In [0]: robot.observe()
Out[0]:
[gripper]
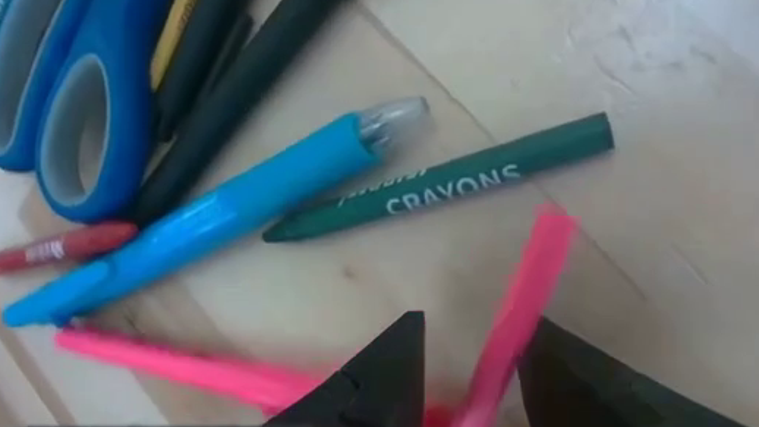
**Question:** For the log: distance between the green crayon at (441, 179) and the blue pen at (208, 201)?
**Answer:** The green crayon at (441, 179) and the blue pen at (208, 201) sit about 2.4 in from each other.

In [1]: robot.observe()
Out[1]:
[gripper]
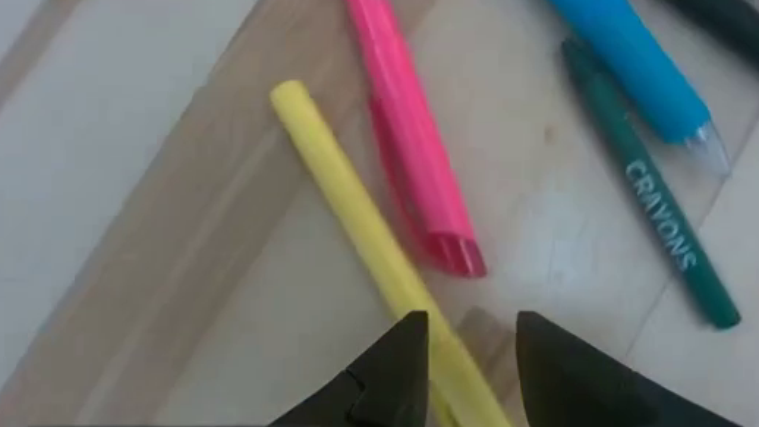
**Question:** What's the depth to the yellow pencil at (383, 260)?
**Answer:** The depth of the yellow pencil at (383, 260) is 4.7 in.

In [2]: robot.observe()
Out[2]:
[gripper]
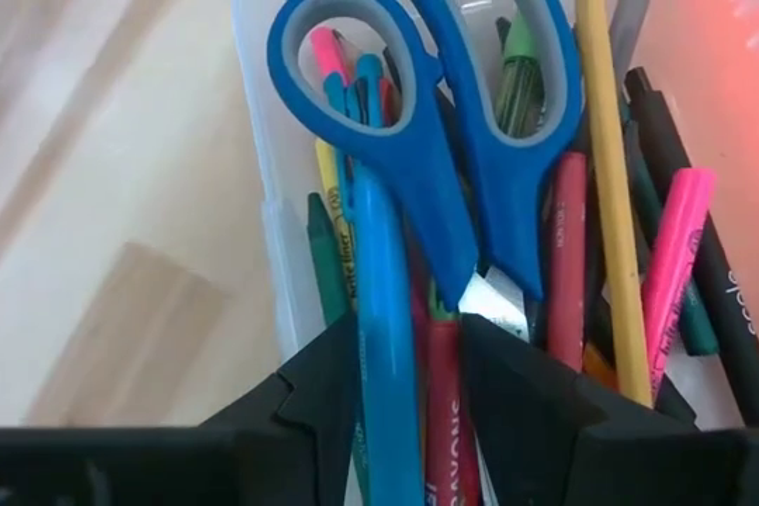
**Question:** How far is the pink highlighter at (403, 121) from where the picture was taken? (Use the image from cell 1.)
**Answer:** The pink highlighter at (403, 121) has a depth from the camera of 4.6 in.

